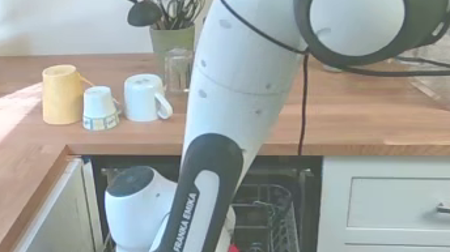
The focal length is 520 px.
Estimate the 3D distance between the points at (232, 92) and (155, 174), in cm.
19.2
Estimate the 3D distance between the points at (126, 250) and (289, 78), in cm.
33.2
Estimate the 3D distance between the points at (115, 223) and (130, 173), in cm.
7.2
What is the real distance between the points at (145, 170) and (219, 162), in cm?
16.4
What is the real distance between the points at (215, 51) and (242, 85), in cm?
5.2
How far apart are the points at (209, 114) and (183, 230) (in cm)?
15.6
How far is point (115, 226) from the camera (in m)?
0.709
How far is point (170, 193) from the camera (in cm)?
70.3
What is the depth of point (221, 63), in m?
0.578
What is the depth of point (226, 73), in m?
0.576
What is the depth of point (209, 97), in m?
0.594
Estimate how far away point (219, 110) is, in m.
0.581
